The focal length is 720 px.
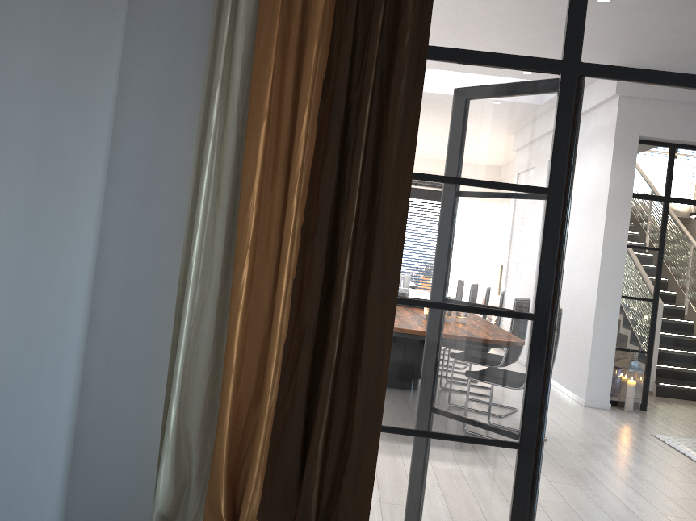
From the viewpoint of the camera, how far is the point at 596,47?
291 centimetres

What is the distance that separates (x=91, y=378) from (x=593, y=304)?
18.5 feet

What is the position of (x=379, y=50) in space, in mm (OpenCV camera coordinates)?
(114, -770, 2597)

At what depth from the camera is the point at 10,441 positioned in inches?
85.3

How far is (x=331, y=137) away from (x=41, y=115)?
992mm

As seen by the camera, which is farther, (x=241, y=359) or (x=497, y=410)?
(x=497, y=410)

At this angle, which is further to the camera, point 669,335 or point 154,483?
point 669,335

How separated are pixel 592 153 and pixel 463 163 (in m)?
5.29

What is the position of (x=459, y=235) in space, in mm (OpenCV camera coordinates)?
(451, -101, 2925)

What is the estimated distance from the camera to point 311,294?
259 centimetres

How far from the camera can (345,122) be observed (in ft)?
8.60

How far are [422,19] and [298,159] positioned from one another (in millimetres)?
672

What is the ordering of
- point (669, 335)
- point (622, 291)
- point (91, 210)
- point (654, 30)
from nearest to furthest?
point (91, 210) < point (654, 30) < point (622, 291) < point (669, 335)

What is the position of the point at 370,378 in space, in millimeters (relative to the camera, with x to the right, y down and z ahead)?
(77, 411, 2514)

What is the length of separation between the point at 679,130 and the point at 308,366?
19.2 feet

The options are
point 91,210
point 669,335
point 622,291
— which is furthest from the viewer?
point 669,335

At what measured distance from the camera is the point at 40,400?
235cm

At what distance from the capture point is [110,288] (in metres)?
2.71

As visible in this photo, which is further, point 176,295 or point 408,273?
point 408,273

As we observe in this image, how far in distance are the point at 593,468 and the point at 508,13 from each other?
3289mm

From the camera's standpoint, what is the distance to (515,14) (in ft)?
9.53

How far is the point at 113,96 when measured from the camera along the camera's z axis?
2.66 metres

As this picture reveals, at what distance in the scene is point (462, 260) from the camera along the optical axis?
2.93 m
